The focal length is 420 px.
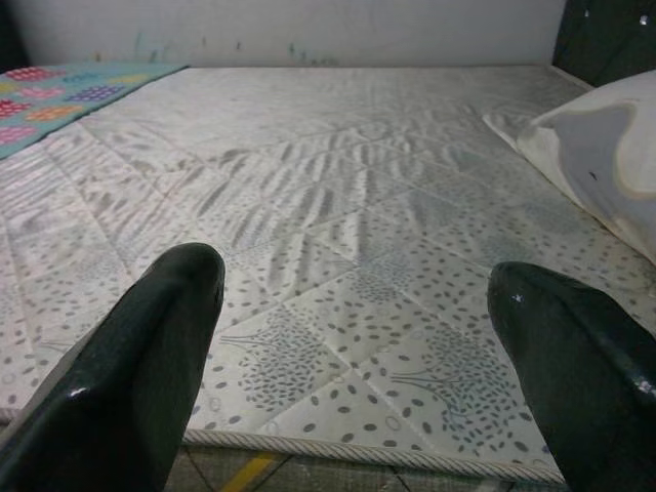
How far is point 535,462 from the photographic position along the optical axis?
263 mm

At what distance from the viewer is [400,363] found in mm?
329

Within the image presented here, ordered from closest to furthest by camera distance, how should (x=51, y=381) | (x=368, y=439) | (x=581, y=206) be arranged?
1. (x=51, y=381)
2. (x=368, y=439)
3. (x=581, y=206)

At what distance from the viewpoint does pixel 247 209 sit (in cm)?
55.1

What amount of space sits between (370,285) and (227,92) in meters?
0.892

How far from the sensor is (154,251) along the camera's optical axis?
1.540 ft

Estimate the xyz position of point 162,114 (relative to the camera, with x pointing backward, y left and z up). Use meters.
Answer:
(-0.950, 0.387, 0.300)

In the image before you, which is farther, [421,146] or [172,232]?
[421,146]

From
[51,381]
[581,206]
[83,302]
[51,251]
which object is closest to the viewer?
[51,381]

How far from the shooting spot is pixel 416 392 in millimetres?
306

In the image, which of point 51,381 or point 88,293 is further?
point 88,293

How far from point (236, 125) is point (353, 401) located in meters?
0.703

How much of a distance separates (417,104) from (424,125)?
16.4 centimetres

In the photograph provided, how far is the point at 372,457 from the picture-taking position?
10.28 inches

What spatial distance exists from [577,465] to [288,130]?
811mm

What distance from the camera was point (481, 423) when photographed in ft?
0.935

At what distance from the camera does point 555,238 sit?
1.604 ft

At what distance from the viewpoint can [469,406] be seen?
0.972 feet

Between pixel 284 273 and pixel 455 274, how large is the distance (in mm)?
176

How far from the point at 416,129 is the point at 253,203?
0.413 m

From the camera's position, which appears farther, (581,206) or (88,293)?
(581,206)

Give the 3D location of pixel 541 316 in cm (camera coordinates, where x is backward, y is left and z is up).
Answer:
(-8.0, -4.0, -1.4)

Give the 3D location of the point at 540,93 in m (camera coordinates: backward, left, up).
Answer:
(-1.030, -0.519, 0.376)
